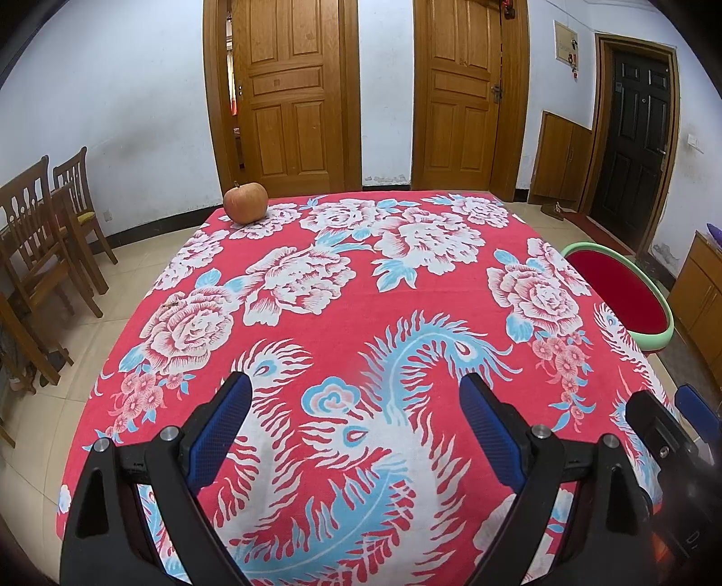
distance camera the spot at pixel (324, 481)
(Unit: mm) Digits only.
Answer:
130
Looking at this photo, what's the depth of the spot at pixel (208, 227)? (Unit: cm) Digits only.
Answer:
40.6
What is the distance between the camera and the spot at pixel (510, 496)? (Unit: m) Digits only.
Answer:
0.112
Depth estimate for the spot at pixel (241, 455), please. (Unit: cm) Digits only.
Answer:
13.9
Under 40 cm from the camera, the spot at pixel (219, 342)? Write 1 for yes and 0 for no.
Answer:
1
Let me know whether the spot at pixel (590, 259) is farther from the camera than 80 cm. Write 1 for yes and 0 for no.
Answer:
0
